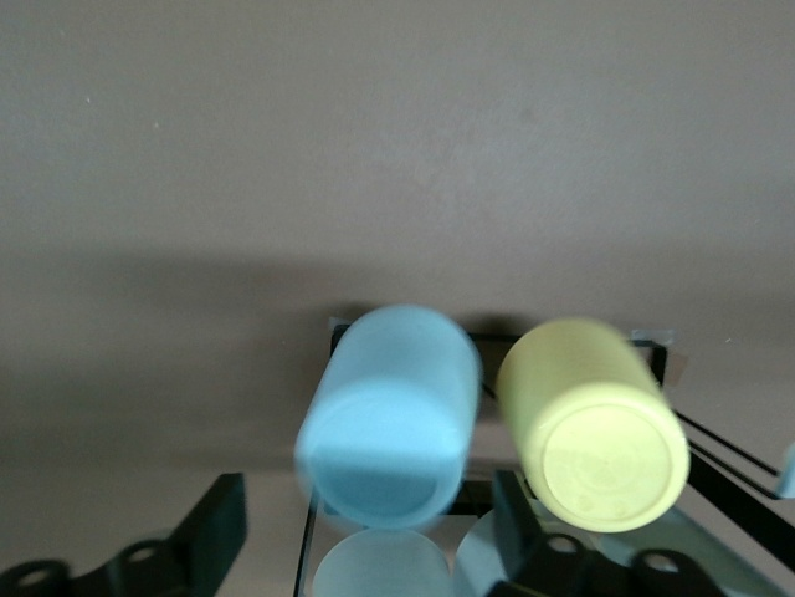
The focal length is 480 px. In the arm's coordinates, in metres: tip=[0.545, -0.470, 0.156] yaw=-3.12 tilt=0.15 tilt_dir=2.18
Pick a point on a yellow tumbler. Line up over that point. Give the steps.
Yellow tumbler: at (594, 425)
Spot straight below the gripper: (371, 486)
Error right in the image ≈ 0.078 m
Error up in the image ≈ 0.016 m
Image right, in the arm's axes = (cos(yaw), sin(yaw)) = (cos(-3.12), sin(-3.12)) = (-1.000, -0.022)
Image up, in the arm's axes = (-sin(yaw), cos(yaw)) = (0.022, -1.000)
Move = error right × image right + error up × image up = 0.078 × (-1.000, -0.022) + 0.016 × (0.022, -1.000) = (-0.078, -0.018) m
Goal = tip + move = (0.545, -0.470) + (-0.078, -0.018) = (0.467, -0.488) m
Length of the move = √((-0.078)² + (-0.018)²) = 0.080 m
Lined up already (within 0.02 m)? 0.080 ≥ 0.02, so no
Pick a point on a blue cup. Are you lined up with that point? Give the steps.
Blue cup: at (390, 417)
Spot straight below the gripper: (371, 486)
Error right in the image ≈ 0.008 m
Error up in the image ≈ 0.025 m
Image right, in the arm's axes = (cos(yaw), sin(yaw)) = (cos(-3.12), sin(-3.12)) = (-1.000, -0.022)
Image up, in the arm's axes = (-sin(yaw), cos(yaw)) = (0.022, -1.000)
Move = error right × image right + error up × image up = 0.008 × (-1.000, -0.022) + 0.025 × (0.022, -1.000) = (-0.007, -0.025) m
Goal = tip + move = (0.545, -0.470) + (-0.007, -0.025) = (0.538, -0.495) m
Length of the move = √((-0.007)² + (-0.025)²) = 0.026 m
Lined up (within 0.02 m)? 0.026 ≥ 0.02, so no
